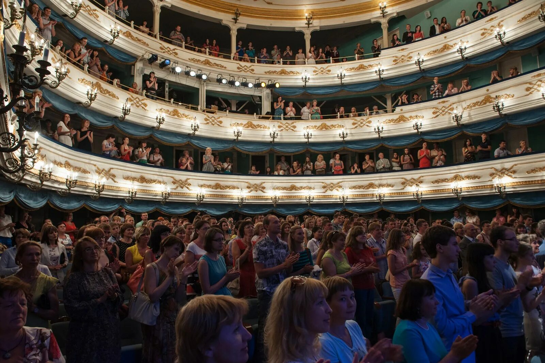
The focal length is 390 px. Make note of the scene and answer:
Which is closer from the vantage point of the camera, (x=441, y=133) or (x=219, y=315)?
(x=219, y=315)

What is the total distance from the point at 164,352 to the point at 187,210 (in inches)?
502

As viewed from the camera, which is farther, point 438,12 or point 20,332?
point 438,12

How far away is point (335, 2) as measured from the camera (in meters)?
20.4

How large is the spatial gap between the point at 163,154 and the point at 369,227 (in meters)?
13.5

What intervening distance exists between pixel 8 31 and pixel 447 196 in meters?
14.7

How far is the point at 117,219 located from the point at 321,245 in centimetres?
547

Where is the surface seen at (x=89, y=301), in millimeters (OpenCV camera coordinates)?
(-1423, 930, 2990)

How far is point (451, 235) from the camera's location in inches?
123

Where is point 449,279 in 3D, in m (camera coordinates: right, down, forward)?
(1.39, 0.77, 3.02)

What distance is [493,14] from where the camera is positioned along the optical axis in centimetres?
1495

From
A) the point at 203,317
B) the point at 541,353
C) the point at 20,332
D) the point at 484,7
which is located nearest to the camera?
the point at 203,317

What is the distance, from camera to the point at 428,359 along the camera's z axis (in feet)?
7.54

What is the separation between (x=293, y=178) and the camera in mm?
17750

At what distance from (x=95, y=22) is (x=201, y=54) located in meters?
5.29

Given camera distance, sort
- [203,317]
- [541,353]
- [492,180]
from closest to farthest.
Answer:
[203,317] → [541,353] → [492,180]

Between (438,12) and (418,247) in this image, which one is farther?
(438,12)

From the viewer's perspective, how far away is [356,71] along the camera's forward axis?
18.8 metres

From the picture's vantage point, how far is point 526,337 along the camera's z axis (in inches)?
144

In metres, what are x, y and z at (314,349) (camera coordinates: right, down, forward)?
(0.23, 0.90, 2.06)

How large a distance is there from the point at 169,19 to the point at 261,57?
5155 millimetres

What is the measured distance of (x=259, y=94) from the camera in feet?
66.0

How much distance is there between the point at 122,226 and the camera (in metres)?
5.57
